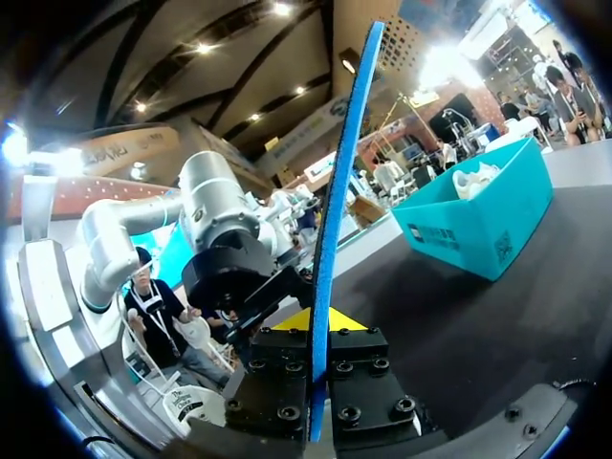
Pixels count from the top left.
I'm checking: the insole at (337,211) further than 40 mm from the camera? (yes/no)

yes

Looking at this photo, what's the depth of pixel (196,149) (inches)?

about 173.9 in

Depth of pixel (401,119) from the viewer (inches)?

about 209.8 in

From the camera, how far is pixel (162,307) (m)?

about 0.947 m

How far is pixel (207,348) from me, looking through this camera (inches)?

about 50.7 in

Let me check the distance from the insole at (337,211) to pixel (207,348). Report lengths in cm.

about 181.1 cm

